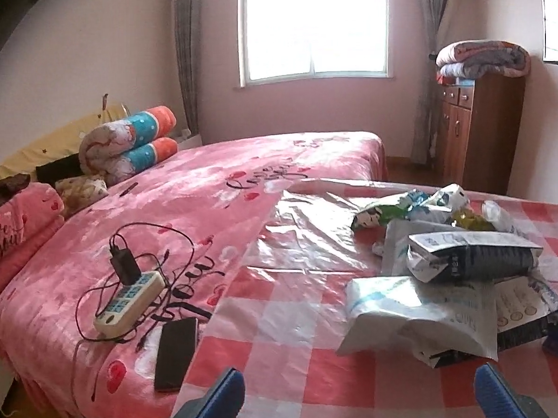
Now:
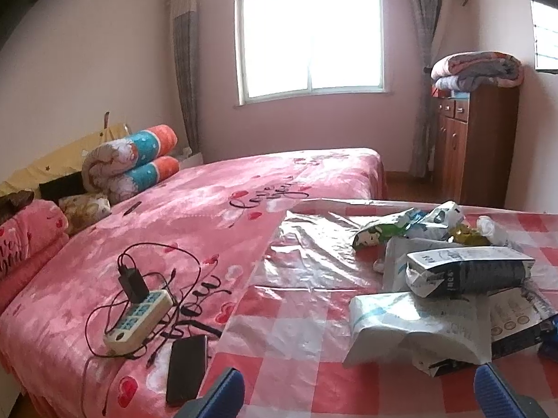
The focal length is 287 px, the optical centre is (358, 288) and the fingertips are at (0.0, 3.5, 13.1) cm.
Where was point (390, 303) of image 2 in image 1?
[389, 287]
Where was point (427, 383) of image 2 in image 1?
[426, 375]
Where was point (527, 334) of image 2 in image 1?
[534, 326]
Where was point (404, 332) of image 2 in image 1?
[404, 319]
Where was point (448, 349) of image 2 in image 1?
[450, 339]
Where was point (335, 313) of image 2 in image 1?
[330, 296]
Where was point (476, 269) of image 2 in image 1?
[482, 254]
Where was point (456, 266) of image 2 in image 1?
[461, 250]
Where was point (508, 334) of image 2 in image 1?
[514, 325]
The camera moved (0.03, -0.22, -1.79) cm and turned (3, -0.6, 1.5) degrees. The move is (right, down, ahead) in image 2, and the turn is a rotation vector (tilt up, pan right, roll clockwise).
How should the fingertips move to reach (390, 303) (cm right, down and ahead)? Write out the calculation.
Match in image 1: (389, 287)
Lens distortion: small
Without the rotation = (389, 287) rotated by (-3, 0.6, -1.5) degrees = (392, 301)
Shift in x = 392 - 390 = 2 px, too small to triangulate
Depth ~ 26.9 cm
Right of the camera = (x - centre x) * depth / focal length = (390 - 358) * 26.9 / 287 = 3.0 cm
Down from the camera = (y - centre y) * depth / focal length = (303 - 288) * 26.9 / 287 = 1.4 cm
From the fingertips = (right, down, depth) - fingertips = (3.0, 1.4, 26.9) - (0.0, 3.5, 13.1) = (3.0, -2.1, 13.8) cm
Would the fingertips close on that exact spot? no
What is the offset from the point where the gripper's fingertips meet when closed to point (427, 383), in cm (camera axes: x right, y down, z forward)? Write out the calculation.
Match in image 1: (426, 375)
Lens distortion: small
Without the rotation = (426, 375) rotated by (-3, 0.6, -1.5) degrees = (433, 390)
Shift in y = 390 - 383 = 7 px, too small to triangulate
Depth ~ 24.5 cm
Right of the camera ~ 6.2 cm
Down from the camera ~ 8.6 cm
From the fingertips = (right, down, depth) - fingertips = (6.2, 8.6, 24.5) - (0.0, 3.5, 13.1) = (6.2, 5.1, 11.4) cm
Would the fingertips close on that exact spot? no
